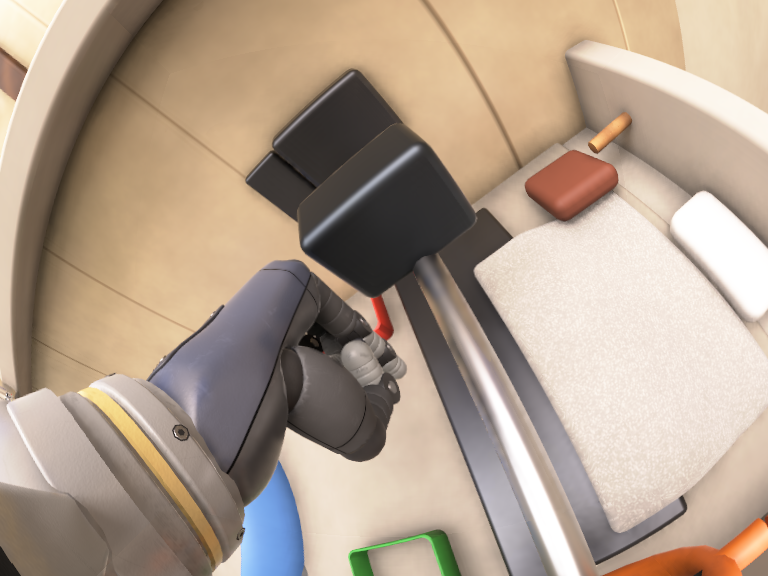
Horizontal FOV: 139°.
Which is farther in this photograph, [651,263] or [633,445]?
[651,263]

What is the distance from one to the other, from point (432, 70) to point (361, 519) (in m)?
0.469

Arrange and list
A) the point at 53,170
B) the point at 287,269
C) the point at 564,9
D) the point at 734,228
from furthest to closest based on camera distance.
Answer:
the point at 564,9 → the point at 53,170 → the point at 734,228 → the point at 287,269

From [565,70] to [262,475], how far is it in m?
0.452

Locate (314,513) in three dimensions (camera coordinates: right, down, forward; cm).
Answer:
(-8.5, 27.5, 31.2)

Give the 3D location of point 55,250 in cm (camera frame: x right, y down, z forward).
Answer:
(-42.6, -4.9, 25.0)

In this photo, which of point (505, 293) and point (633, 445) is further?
point (505, 293)

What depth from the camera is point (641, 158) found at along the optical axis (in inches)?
10.52

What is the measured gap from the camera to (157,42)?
6.56 inches

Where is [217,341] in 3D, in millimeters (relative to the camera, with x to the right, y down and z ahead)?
(-47, 15, 79)

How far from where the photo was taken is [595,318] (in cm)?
21.3

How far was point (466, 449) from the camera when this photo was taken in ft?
0.806

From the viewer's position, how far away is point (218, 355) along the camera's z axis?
0.244 feet

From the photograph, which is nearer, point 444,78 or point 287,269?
point 287,269

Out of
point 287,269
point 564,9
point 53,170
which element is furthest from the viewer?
point 564,9

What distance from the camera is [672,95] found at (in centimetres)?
15.8

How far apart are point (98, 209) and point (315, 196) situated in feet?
0.956

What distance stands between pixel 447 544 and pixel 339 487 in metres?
0.147

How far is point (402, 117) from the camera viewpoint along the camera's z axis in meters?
0.291

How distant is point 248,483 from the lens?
64mm

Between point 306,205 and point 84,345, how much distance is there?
52.3cm

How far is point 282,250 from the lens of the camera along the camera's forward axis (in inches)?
14.45

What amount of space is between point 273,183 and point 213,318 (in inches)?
9.35
